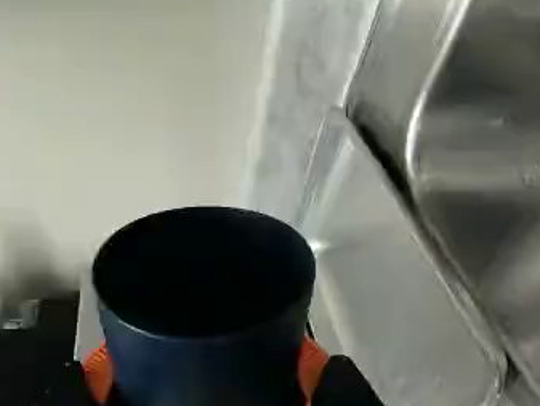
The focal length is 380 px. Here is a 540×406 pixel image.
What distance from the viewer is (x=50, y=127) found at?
1.455 feet

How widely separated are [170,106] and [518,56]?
327mm

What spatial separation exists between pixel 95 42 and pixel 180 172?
0.18 metres

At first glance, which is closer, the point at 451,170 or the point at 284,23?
the point at 451,170

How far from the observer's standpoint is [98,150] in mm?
476

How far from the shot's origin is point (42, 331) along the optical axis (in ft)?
1.44

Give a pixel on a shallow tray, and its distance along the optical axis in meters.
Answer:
(398, 308), 0.370 meters

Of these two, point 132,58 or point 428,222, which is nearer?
point 428,222

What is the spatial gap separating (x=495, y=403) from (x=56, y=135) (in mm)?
492

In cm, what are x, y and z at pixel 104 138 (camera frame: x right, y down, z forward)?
(-20.6, -8.0, 47.1)

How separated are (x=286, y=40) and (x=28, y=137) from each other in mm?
313

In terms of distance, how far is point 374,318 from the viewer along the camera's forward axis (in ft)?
1.34

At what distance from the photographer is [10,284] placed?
1.902 ft

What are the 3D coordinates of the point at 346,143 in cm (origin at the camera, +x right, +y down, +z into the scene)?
(8.0, -6.1, 46.2)

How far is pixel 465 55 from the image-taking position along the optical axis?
0.34 meters

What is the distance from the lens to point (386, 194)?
0.37 m

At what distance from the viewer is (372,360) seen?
0.40 metres

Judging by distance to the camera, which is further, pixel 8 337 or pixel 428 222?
pixel 8 337
